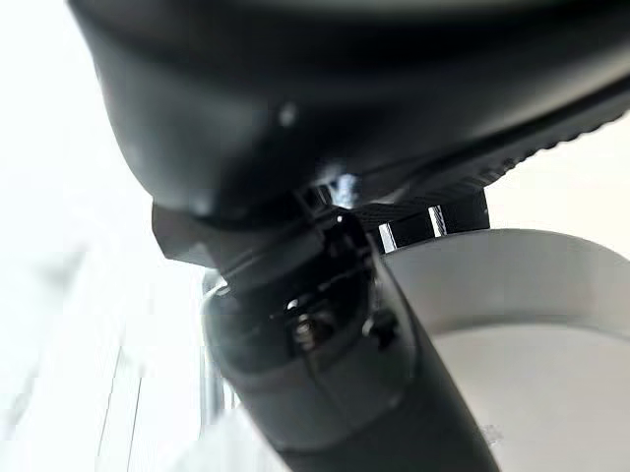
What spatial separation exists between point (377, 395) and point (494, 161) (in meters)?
0.065

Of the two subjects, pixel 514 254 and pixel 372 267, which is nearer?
pixel 372 267

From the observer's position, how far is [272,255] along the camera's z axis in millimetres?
76

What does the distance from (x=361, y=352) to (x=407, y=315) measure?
1.5 cm

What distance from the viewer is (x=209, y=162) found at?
0.226 ft

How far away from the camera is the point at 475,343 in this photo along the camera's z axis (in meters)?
0.104

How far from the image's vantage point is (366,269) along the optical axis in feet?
0.246

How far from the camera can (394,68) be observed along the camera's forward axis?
5.7 cm

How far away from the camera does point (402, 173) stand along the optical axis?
75 millimetres

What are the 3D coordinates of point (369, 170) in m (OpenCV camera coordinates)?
(0.014, -0.019, 0.074)

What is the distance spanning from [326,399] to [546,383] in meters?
0.084

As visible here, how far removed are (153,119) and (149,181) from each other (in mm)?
16

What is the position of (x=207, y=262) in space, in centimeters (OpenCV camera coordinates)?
(-2.9, 0.4, 8.0)

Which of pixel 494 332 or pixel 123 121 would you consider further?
pixel 494 332

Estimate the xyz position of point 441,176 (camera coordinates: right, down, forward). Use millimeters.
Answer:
(33, -18, 78)

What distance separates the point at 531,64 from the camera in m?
0.062

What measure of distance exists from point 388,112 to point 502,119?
0.031 m

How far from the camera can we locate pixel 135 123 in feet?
0.221

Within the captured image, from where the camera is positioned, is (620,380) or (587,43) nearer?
(587,43)

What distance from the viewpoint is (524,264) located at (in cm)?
10.6

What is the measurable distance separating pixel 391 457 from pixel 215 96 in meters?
0.089
